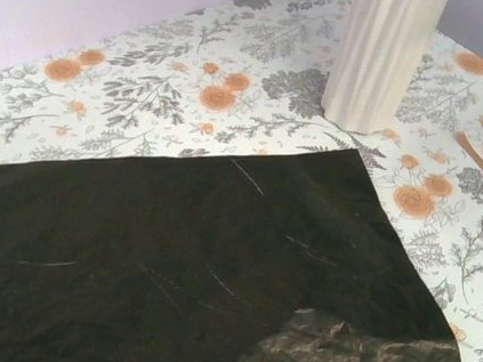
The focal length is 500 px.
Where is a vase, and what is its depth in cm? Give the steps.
Location: (394, 34)
Endpoints: (348, 14), (427, 48)
Size in pixels = sqrt((427 - 348)^2 + (48 - 14)^2) = 86 px
Actual size: about 7.9 cm
Distance from the camera = focal length * actual size / size in pixels = 500 * 7.9 / 86 = 45.9 cm
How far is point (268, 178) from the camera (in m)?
0.494
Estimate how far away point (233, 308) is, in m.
0.402
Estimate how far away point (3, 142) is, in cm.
49.3
